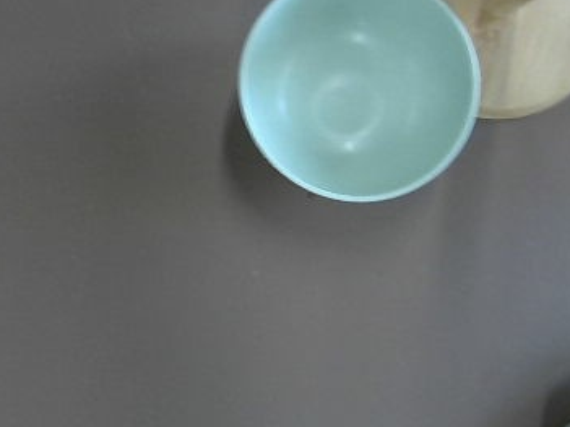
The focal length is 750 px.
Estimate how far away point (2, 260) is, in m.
0.453
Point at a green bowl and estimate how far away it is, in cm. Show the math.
Pixel: (358, 77)
Edges: (239, 83), (479, 83)
Size in pixels = 479 - 239 = 240 px
Actual size ~ 13.4 cm
Depth = focal length * actual size / size in pixels = 750 * 13.4 / 240 = 41.9 cm
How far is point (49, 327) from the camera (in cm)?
45.1
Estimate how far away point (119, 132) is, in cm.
46.4
